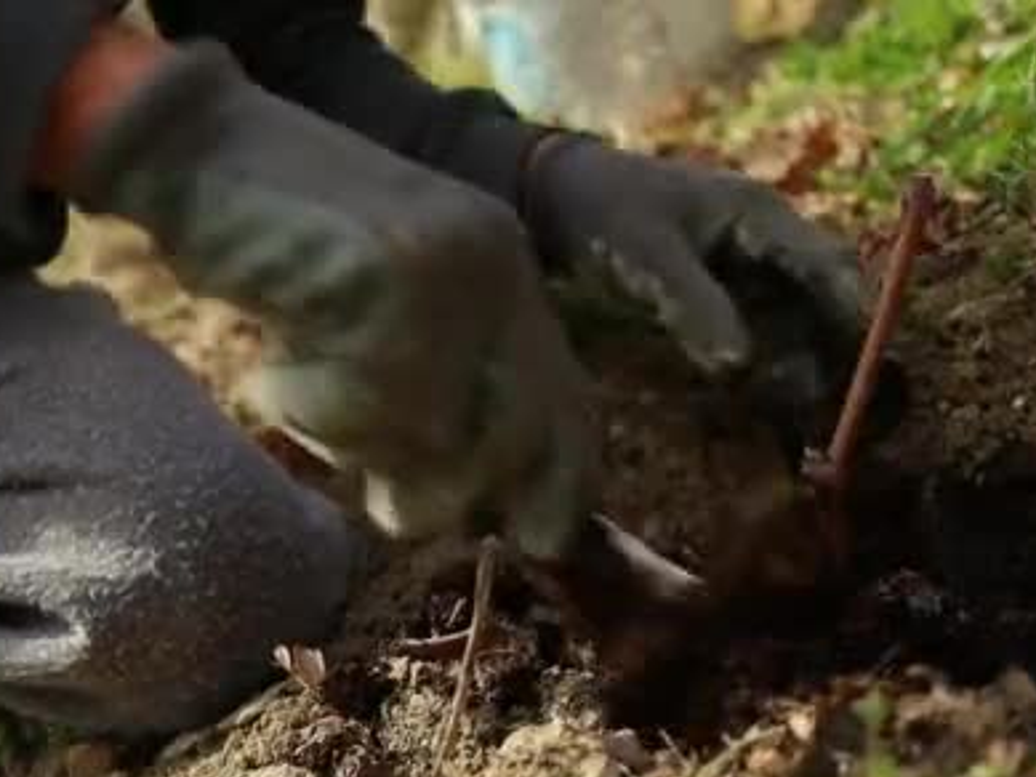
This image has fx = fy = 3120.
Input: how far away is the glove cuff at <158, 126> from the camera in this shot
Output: 98.3 centimetres.
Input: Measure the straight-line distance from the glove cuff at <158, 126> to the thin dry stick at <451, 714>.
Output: 23.7 centimetres.
